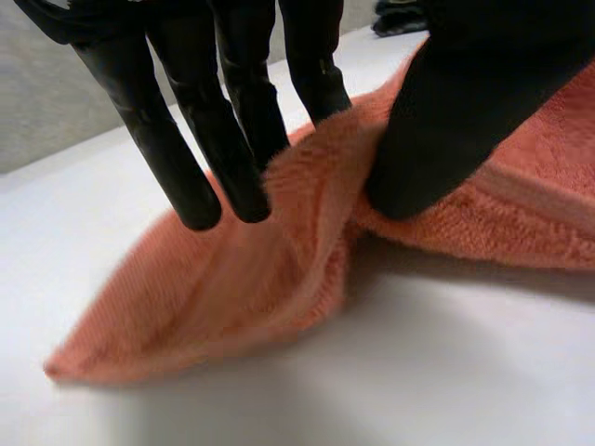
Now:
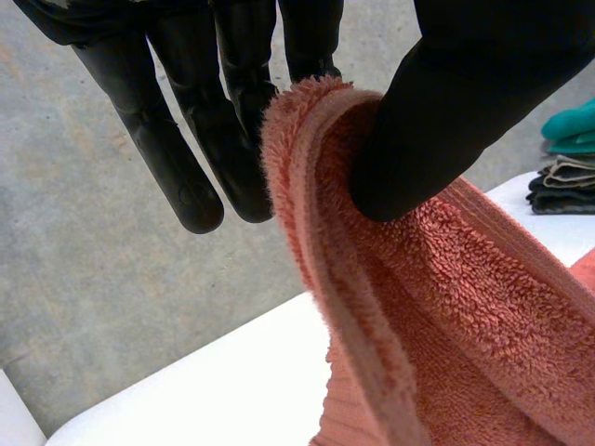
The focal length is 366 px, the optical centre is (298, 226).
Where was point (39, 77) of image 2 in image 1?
out of view
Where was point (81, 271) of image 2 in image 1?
out of view
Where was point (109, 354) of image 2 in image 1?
out of view
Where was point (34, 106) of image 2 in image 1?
out of view
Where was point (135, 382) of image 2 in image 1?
out of view
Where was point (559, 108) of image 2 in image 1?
out of view
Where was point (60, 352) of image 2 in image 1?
out of view
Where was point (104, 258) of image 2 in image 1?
out of view
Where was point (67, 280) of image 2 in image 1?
out of view
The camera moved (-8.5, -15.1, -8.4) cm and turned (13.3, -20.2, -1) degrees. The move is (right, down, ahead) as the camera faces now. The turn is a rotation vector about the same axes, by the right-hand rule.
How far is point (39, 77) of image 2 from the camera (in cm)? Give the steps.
Match in image 1: out of view, so can't triangulate
Depth: about 58.9 cm
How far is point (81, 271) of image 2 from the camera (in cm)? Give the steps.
Match in image 1: out of view, so can't triangulate
Depth: about 62.7 cm
